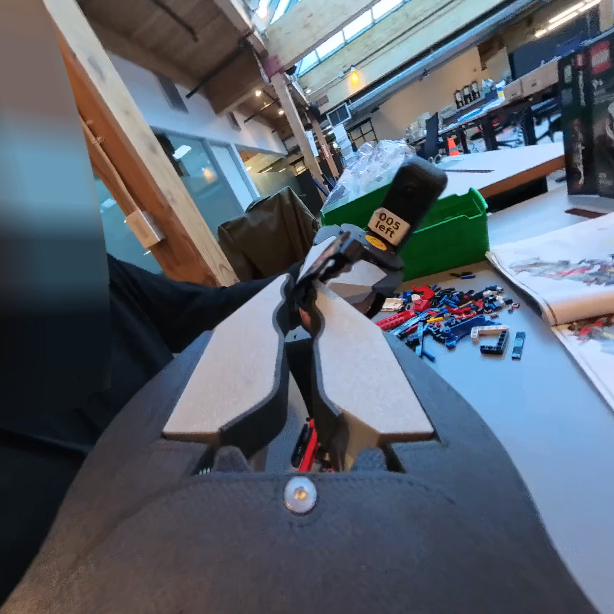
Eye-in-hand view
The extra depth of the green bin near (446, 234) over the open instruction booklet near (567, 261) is 0.122 m.
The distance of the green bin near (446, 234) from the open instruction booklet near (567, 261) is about 0.178 m.
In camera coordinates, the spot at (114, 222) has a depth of 2.932 m.
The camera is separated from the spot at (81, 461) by 0.284 m.
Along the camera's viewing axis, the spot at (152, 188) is 0.899 m out.
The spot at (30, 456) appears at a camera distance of 0.257 m.
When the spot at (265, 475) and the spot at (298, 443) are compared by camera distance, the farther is the spot at (298, 443).
